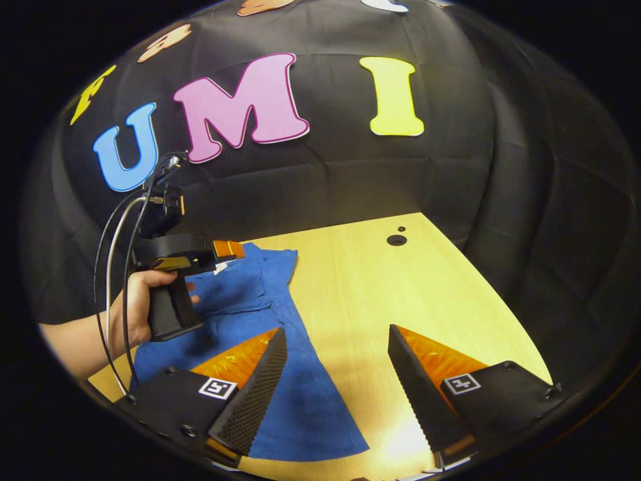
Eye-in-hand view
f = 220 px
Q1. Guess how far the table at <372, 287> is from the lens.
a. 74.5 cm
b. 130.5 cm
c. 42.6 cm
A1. c. 42.6 cm

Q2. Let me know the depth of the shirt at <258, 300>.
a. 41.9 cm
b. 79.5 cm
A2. a. 41.9 cm

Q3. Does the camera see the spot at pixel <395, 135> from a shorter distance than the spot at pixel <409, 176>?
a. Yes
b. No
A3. a. Yes

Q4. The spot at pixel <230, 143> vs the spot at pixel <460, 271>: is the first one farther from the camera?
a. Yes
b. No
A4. a. Yes

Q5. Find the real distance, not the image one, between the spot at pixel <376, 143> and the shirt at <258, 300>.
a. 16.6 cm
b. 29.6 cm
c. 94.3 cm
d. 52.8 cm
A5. d. 52.8 cm

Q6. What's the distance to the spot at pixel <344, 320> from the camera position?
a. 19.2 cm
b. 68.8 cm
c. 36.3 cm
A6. c. 36.3 cm

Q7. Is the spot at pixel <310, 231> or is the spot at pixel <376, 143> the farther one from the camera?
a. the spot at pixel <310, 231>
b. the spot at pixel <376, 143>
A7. a. the spot at pixel <310, 231>

